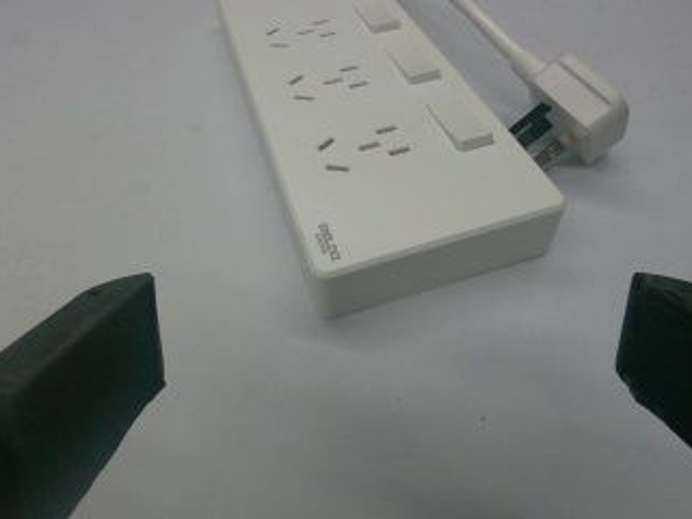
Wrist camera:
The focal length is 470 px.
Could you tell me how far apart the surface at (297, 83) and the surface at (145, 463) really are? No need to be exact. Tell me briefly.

The distance of the surface at (297, 83) from the surface at (145, 463) is about 15 centimetres.

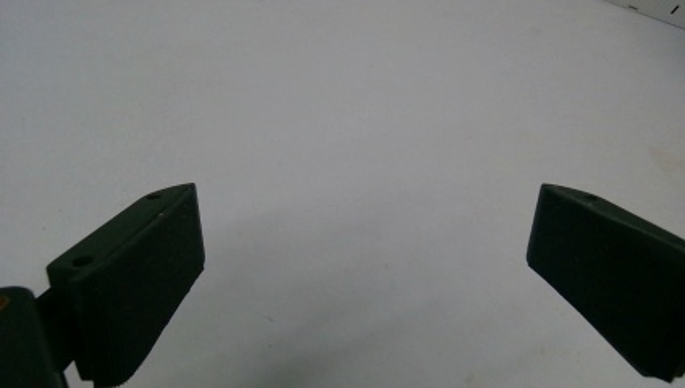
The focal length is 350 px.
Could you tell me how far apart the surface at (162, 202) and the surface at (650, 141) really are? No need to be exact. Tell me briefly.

The distance of the surface at (162, 202) from the surface at (650, 141) is about 28 centimetres.

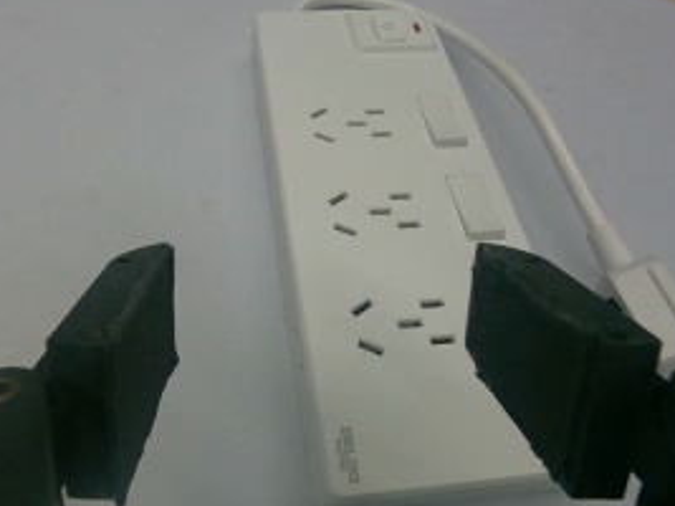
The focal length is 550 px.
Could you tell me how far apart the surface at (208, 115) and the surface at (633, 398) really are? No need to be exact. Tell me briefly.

The distance of the surface at (208, 115) from the surface at (633, 398) is about 21 centimetres.

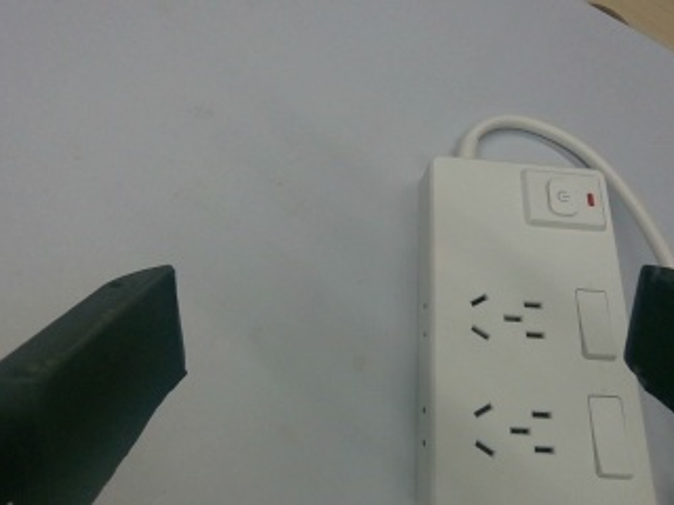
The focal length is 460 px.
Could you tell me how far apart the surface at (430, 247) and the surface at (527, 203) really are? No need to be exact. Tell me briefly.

The distance of the surface at (430, 247) from the surface at (527, 203) is about 5 centimetres.

